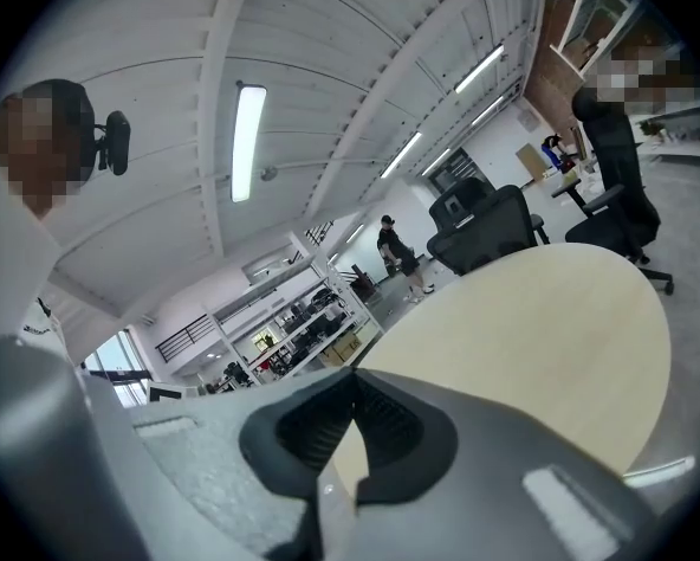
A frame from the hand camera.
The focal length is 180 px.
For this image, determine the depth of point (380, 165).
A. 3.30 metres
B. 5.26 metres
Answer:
A.
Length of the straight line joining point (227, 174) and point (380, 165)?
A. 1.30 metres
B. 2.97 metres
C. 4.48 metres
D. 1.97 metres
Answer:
B.
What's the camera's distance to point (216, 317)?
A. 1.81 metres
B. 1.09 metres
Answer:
A.
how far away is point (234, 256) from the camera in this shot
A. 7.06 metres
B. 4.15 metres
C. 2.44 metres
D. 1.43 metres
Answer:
C.
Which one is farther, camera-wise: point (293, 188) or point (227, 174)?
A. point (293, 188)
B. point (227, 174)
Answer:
A.
